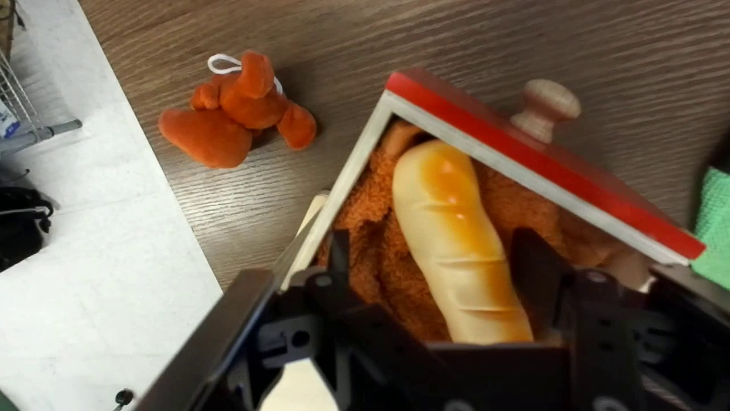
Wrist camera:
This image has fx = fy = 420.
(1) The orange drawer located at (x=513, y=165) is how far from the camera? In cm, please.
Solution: I'd say 13.3 cm.
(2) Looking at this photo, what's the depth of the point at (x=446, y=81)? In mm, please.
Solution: Roughly 216 mm from the viewpoint.
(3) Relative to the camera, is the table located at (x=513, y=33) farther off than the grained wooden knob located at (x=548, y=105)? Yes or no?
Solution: yes
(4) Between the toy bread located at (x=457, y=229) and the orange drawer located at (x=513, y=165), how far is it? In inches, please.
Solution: My estimate is 1.1 in.
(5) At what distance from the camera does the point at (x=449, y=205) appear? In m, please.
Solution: It's 0.144 m away.
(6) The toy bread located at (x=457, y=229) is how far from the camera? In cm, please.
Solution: Approximately 14.5 cm.
